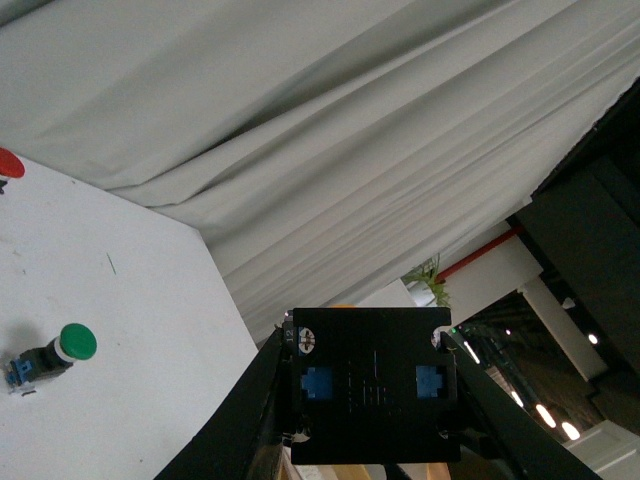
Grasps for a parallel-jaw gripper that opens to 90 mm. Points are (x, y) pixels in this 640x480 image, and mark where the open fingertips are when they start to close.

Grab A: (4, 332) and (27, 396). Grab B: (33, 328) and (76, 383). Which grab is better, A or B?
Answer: B

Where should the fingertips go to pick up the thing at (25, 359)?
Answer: [[37, 330], [73, 380]]

